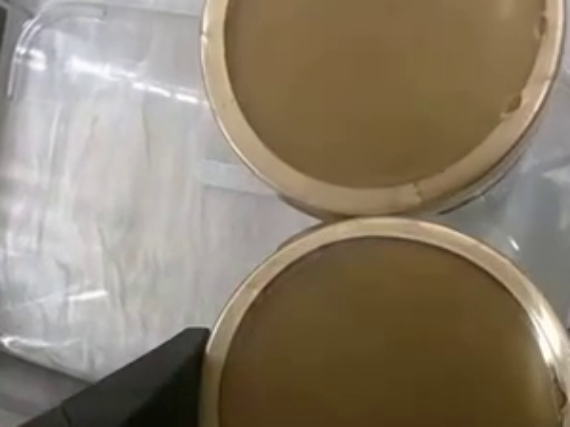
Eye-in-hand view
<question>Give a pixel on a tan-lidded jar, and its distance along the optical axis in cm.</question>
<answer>column 394, row 401, 8.6 cm</answer>
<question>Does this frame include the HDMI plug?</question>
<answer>No.</answer>
